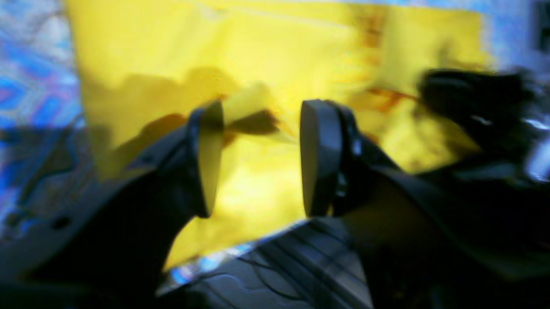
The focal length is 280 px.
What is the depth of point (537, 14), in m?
0.54
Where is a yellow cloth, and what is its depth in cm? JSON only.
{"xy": [176, 49], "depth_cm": 16.3}
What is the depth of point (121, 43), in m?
0.15
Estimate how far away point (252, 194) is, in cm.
21.8
